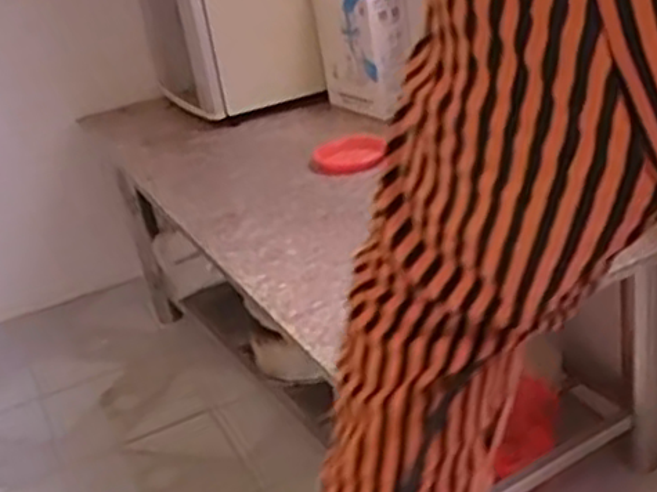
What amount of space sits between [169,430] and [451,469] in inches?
68.11

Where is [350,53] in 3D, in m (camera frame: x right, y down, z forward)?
(0.057, -0.485, 2.203)

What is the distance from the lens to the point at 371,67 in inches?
84.59

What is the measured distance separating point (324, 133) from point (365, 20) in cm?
28.9

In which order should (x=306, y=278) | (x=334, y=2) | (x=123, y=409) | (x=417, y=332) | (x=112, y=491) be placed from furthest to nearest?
(x=334, y=2) → (x=123, y=409) → (x=112, y=491) → (x=306, y=278) → (x=417, y=332)

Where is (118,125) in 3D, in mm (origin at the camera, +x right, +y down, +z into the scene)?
(-547, -317, 2348)

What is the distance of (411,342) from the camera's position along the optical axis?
34.7 cm

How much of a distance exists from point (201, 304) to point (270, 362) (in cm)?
43.3

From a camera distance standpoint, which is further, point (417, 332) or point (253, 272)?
point (253, 272)

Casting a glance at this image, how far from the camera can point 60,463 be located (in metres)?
2.063

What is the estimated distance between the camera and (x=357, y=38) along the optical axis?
83.93 inches

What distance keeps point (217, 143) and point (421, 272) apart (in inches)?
76.63

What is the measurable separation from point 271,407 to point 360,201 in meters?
0.668

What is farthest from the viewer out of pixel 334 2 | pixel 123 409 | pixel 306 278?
pixel 334 2

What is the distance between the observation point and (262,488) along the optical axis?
174.9 centimetres

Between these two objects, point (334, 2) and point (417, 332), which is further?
point (334, 2)

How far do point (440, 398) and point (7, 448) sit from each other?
6.541 feet

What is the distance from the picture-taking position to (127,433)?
201.2cm

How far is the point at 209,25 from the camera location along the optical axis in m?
2.623

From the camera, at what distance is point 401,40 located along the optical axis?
2.114 meters

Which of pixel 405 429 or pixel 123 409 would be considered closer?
pixel 405 429

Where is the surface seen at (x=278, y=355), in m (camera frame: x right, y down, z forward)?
(-0.101, 0.227, 1.822)

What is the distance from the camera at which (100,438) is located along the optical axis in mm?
2139
